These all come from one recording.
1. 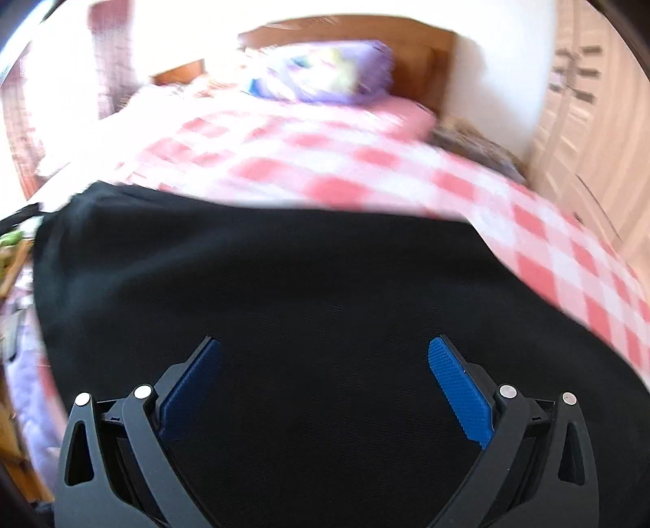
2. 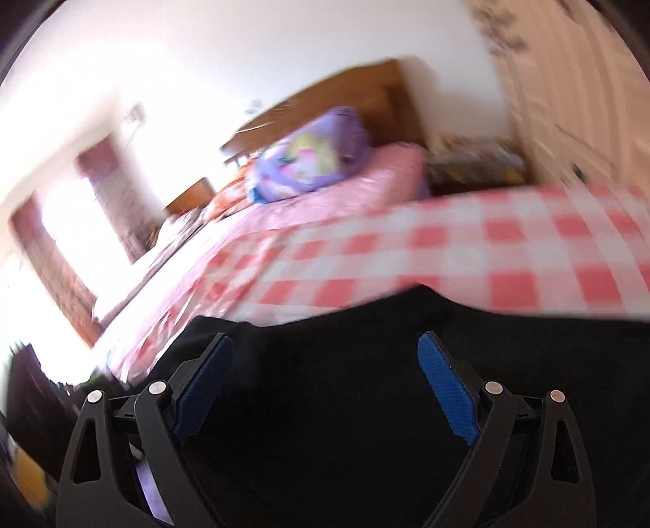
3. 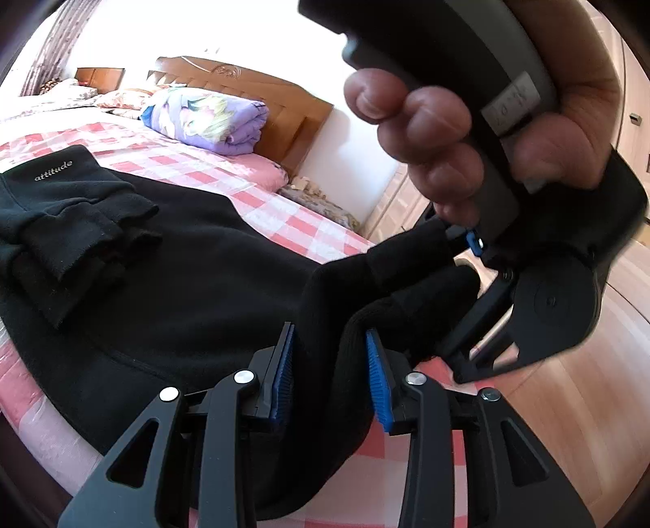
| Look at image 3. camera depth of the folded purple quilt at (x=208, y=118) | 39.1 inches |
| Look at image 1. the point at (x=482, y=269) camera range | 6.2 inches |
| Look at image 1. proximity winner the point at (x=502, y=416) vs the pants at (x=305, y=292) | the point at (x=502, y=416) |
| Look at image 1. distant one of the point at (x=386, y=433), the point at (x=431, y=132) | the point at (x=431, y=132) |
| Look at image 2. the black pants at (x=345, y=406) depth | 7.7 inches |
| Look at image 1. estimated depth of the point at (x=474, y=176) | 12.1 inches |
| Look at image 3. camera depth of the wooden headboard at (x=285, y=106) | 56.9 inches |
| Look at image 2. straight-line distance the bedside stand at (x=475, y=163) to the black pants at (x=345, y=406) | 52.3 inches |
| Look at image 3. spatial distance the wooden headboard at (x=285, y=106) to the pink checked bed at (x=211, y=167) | 50.6 inches |
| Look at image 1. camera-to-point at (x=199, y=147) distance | 15.0 inches |
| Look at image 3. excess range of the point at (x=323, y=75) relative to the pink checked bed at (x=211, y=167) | 35.7 inches |
